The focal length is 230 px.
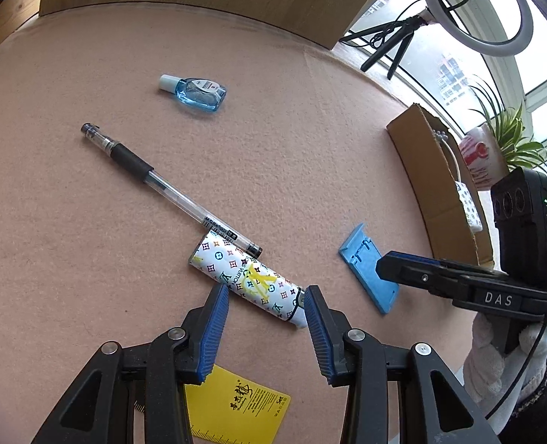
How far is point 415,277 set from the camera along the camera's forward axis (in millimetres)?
137

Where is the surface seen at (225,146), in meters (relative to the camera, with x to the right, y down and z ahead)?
(-0.034, -0.054, 0.158)

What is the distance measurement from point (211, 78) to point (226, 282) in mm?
175

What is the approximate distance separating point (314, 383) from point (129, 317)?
0.12 metres

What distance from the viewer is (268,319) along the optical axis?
0.432 ft

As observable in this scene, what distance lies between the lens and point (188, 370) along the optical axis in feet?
0.20

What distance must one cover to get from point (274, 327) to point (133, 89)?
0.671 ft

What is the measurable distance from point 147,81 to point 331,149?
0.583 feet

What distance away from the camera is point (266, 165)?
0.17 meters

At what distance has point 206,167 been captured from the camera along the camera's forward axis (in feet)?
0.48

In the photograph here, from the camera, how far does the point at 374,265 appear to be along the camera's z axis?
0.599 ft

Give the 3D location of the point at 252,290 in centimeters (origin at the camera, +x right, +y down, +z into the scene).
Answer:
(-1.1, 3.7, 12.2)

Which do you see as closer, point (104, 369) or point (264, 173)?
point (104, 369)

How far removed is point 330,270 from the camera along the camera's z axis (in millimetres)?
164

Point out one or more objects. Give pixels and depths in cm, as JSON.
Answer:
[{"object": "patterned lighter", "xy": [246, 277], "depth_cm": 12.2}]

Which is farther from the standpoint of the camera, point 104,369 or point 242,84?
point 242,84

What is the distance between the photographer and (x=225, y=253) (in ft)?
0.40

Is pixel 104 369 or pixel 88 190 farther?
pixel 88 190
